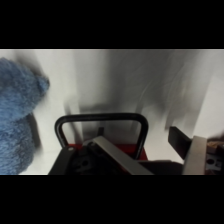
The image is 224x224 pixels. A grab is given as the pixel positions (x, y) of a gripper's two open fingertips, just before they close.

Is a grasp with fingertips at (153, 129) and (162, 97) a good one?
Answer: No

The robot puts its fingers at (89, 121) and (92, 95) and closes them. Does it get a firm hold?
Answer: Yes

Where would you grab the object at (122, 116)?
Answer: [[99, 86], [104, 127]]

